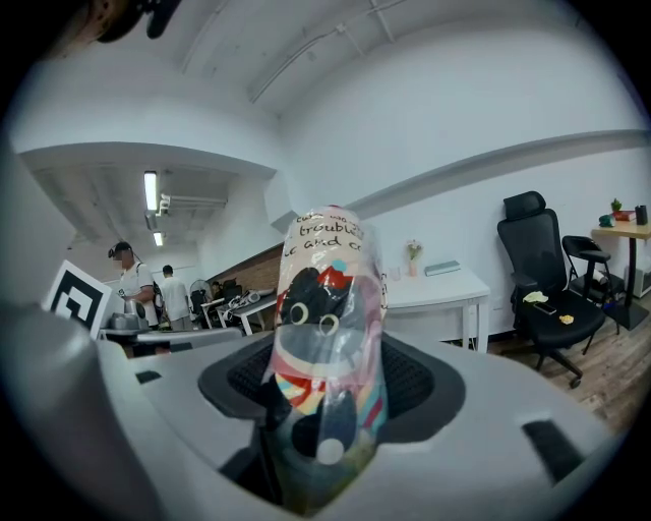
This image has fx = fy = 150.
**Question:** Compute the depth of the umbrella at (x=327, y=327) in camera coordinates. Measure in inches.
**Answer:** Around 3.1 in.

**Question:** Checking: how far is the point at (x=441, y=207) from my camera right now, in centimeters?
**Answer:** 99.1 cm from the camera.

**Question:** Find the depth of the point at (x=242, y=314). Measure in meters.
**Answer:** Approximately 1.517 m.

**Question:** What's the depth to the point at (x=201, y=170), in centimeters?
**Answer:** Looks like 212.8 cm.

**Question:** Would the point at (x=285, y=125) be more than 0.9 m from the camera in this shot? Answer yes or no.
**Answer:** yes

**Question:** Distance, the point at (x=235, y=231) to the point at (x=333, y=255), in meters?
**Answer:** ~3.258 m

